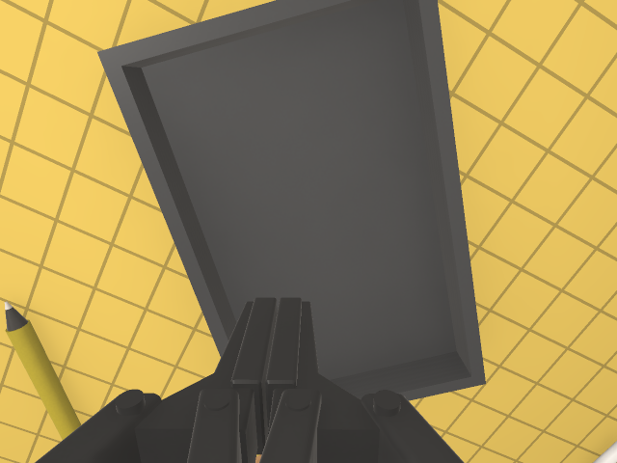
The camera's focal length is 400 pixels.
[request] From where this photo was taken, how far away is pixel (104, 25) in centimetres? Reply in plain English.
[reply] In this image, the depth of pixel (104, 25) is roughly 12.3 cm.
[request] Straight-line distance, the pen @ (40, 371) to pixel (533, 367) in centimetres? Reply in plain English.
[reply] The distance separating the pen @ (40, 371) and pixel (533, 367) is roughly 20.1 cm.
[request] How far into the scene is the tray @ (315, 180), counting from the camera in centimetres? Reply in plain English.
[reply] Relative to the camera, the tray @ (315, 180) sits at a depth of 13.8 cm.
